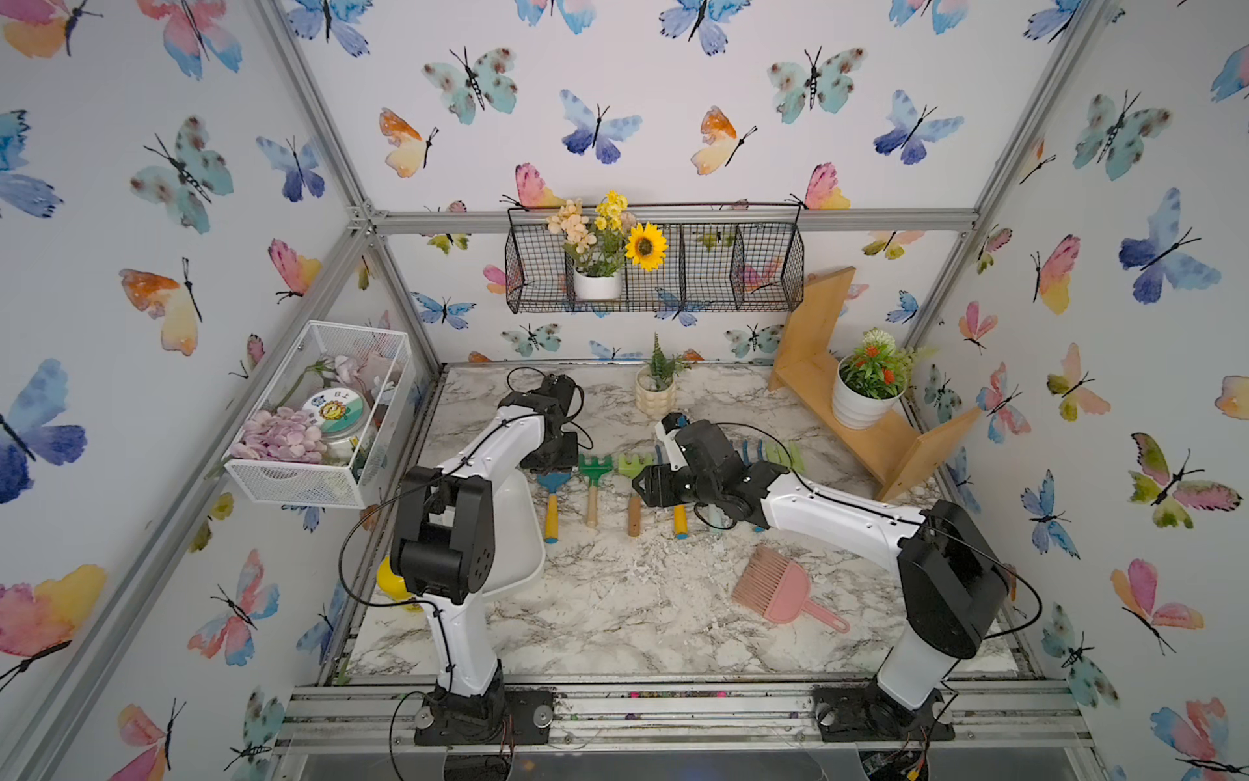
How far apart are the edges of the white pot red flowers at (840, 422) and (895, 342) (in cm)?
18.3
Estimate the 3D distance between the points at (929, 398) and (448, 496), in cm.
109.9
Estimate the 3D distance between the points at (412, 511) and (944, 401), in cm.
110.2
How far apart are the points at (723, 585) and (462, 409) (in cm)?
70.7
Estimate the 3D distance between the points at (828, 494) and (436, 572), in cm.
44.0
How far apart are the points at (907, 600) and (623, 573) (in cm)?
52.4
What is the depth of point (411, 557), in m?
0.517
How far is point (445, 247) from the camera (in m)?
1.019
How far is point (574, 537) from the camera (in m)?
0.946
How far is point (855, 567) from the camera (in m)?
0.911
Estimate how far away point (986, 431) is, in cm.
96.0
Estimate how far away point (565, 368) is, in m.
1.240
